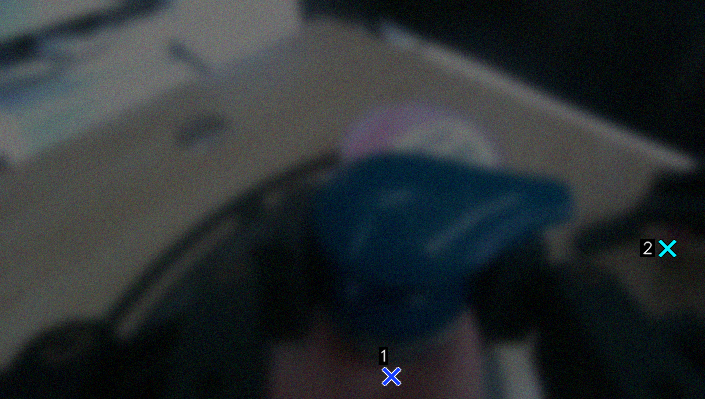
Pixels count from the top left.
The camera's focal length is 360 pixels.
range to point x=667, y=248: 9.1 inches
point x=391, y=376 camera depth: 3.6 inches
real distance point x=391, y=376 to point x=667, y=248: 9.4 inches
